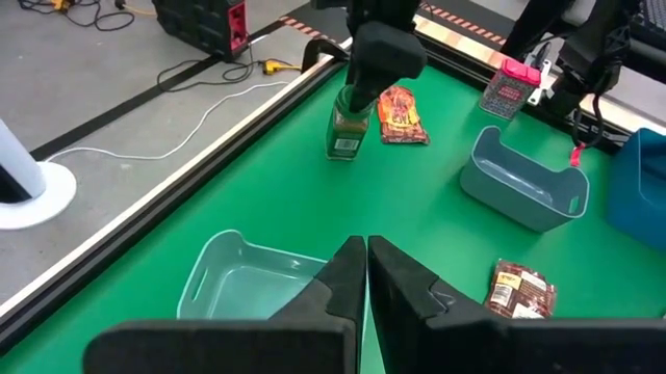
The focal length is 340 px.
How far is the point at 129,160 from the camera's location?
1.422m

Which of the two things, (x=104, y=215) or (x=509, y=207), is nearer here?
(x=509, y=207)

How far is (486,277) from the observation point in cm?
40.6

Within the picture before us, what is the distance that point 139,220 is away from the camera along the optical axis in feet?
1.191

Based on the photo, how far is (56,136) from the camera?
4.707ft

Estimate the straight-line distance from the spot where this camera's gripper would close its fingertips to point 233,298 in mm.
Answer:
271

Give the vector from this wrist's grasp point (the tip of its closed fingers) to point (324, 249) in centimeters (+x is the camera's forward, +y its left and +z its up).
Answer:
(28.3, 2.4, -5.0)

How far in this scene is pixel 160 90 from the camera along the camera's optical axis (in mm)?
1692

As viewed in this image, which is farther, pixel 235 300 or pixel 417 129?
pixel 417 129

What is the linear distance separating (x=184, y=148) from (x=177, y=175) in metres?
1.223

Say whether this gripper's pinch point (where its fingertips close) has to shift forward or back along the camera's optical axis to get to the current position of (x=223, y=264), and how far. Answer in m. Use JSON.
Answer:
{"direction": "forward", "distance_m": 0.229}

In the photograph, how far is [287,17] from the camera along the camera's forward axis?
7.574 feet

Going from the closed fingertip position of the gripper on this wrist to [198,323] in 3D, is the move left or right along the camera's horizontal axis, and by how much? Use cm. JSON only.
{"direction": "left", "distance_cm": 2.4}

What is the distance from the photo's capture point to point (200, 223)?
0.385 metres

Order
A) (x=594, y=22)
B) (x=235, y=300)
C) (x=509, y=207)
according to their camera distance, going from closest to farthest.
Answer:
(x=235, y=300)
(x=509, y=207)
(x=594, y=22)

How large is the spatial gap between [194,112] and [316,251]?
149.3 cm

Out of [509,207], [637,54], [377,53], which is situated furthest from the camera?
[637,54]

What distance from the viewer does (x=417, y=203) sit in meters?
0.456

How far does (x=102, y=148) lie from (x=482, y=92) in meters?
1.513

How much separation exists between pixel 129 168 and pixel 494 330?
1627 millimetres

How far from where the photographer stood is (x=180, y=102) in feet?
5.481

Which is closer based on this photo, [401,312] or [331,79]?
[401,312]

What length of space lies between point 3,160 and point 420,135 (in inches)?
51.02

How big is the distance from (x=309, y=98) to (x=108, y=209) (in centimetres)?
113.4

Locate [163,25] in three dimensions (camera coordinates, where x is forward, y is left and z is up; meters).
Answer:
(1.946, 1.004, 0.963)

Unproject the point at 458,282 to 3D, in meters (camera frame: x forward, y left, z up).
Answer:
(0.396, -0.144, -0.108)

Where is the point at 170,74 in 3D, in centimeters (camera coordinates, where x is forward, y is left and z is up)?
(177.5, 88.0, 61.7)
